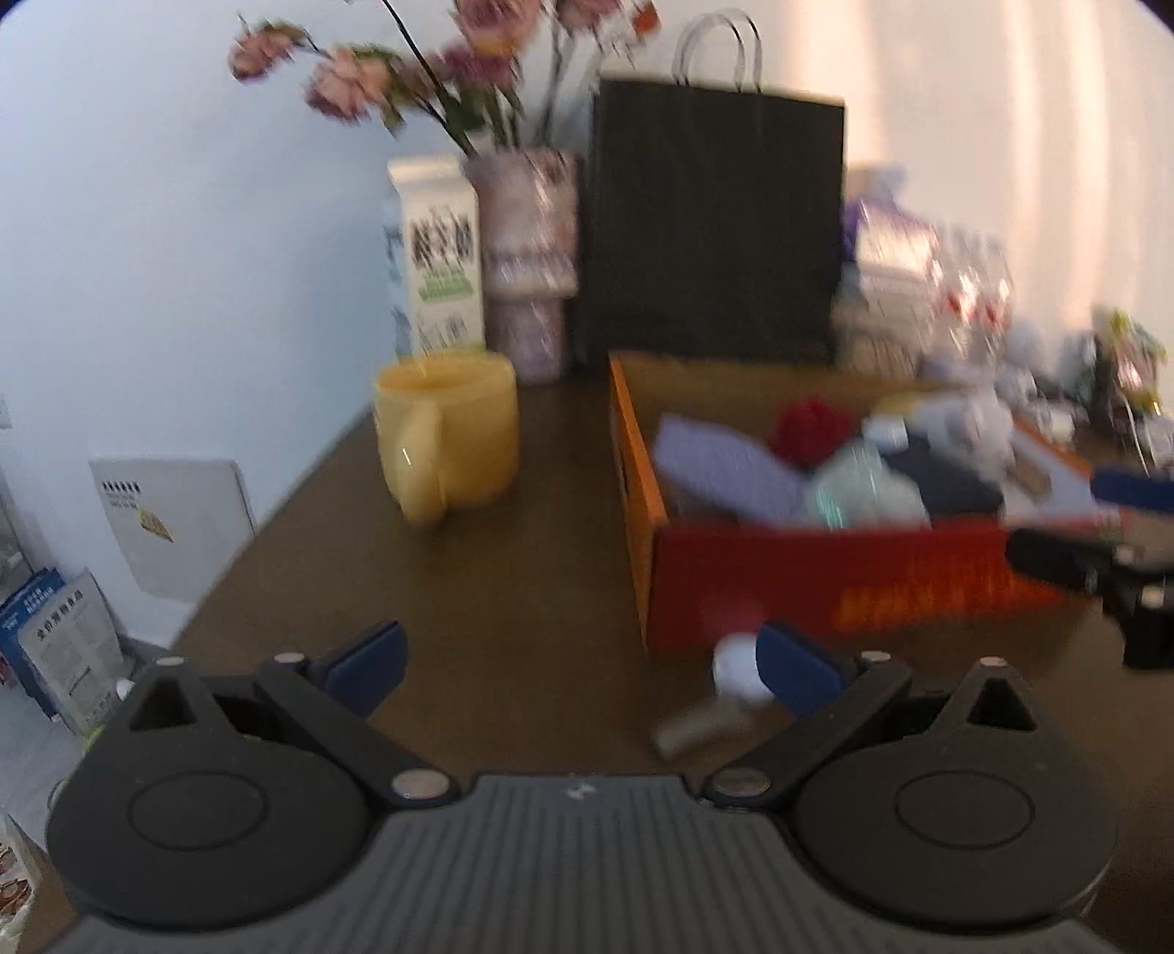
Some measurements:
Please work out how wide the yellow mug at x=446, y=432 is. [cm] 9 cm
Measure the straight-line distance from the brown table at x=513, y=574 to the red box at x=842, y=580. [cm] 17 cm
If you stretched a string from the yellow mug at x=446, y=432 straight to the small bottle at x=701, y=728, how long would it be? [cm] 22 cm
